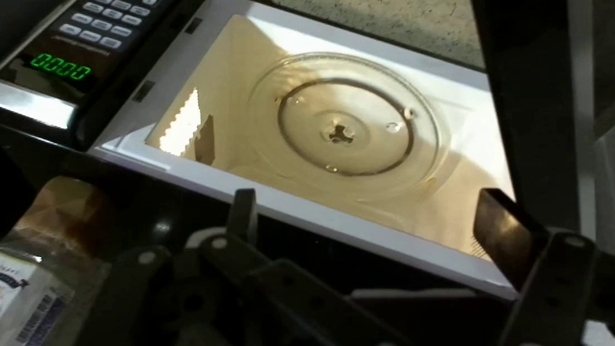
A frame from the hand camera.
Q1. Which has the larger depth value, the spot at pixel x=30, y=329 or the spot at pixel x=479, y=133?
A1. spot at pixel x=479, y=133

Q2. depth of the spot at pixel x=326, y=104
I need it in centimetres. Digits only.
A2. 53.4

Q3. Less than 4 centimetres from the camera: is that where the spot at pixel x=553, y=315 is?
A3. No.

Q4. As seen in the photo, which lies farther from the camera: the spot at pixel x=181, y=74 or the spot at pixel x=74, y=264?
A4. spot at pixel x=181, y=74

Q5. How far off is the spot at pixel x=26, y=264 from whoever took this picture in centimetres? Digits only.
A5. 30.1

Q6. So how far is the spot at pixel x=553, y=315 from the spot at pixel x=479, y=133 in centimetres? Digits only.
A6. 44.3

